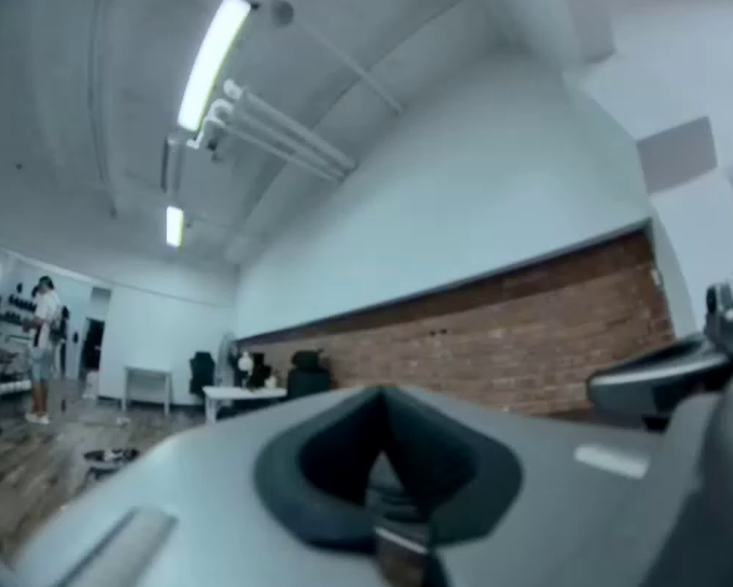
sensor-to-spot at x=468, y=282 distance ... 1.05 metres
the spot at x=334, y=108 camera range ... 1.55 metres
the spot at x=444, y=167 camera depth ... 1.15 metres
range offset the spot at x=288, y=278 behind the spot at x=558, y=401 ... 1.74 metres
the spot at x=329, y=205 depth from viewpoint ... 2.06 metres
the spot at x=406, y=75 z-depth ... 1.31 metres
